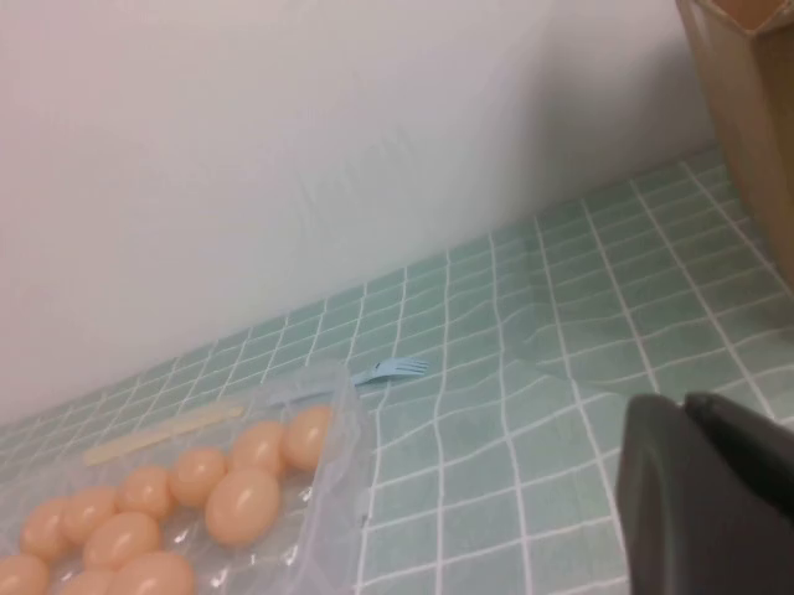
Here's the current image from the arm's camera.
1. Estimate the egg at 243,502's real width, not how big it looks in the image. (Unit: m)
roughly 0.043 m
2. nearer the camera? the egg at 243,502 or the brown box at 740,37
It looks like the brown box is nearer.
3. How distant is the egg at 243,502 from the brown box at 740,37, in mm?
That's roughly 348 mm.
